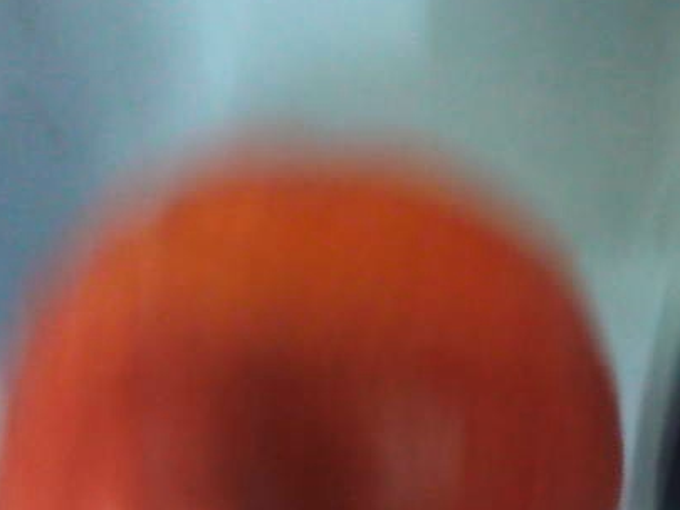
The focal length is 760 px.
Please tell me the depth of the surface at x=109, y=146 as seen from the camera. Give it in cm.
12 cm, roughly.
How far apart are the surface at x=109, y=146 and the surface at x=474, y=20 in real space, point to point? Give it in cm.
Estimated: 6 cm.
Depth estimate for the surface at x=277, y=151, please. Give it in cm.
About 13 cm.
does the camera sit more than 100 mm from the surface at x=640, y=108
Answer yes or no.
Yes.
